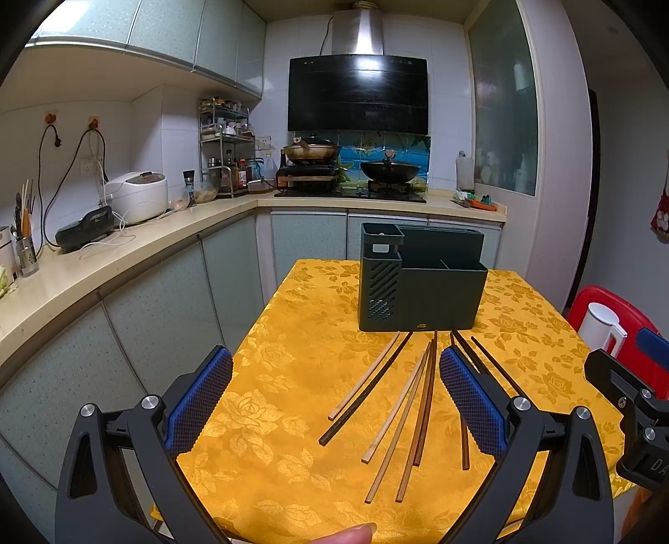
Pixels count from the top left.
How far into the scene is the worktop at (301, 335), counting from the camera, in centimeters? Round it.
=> 41 centimeters or so.
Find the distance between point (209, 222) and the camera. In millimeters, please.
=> Its depth is about 807 millimeters.
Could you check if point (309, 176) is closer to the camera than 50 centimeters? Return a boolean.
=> false
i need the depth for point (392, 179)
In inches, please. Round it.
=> Its depth is about 48 inches.
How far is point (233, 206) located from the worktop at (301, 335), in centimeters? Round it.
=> About 78 centimeters.
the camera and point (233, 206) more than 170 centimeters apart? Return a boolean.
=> false
